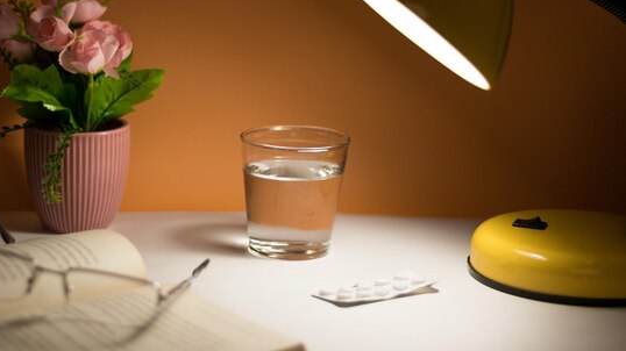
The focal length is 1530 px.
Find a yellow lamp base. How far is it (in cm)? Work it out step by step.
Position in the image: (553, 256)
Edges: (471, 249), (625, 262)
Size in pixels = sqrt((625 - 471)**2 + (262 - 249)**2) = 155 px
Real size ~ 10.8 cm
Distance = focal length * real size / size in pixels = 1530 * 10.8 / 155 = 106.6 cm
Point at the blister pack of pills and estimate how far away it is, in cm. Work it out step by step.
Position in the image: (376, 289)
Edges: (312, 295), (434, 280)
Size in pixels = sqrt((434 - 312)**2 + (295 - 280)**2) = 123 px
Real size ~ 8.5 cm
Distance = focal length * real size / size in pixels = 1530 * 8.5 / 123 = 105.7 cm
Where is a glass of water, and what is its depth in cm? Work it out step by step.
Position in the image: (292, 188)
Edges: (285, 258), (298, 126)
Size in pixels = sqrt((298 - 285)**2 + (258 - 126)**2) = 133 px
Real size ~ 9.8 cm
Distance = focal length * real size / size in pixels = 1530 * 9.8 / 133 = 112.7 cm
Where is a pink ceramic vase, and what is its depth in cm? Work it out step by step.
Position in the image: (80, 177)
Edges: (45, 227), (119, 121)
Size in pixels = sqrt((119 - 45)**2 + (227 - 121)**2) = 129 px
Real size ~ 9.8 cm
Distance = focal length * real size / size in pixels = 1530 * 9.8 / 129 = 116.2 cm
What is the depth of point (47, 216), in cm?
116.9
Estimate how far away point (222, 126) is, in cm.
124.8
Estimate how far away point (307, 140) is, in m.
1.191
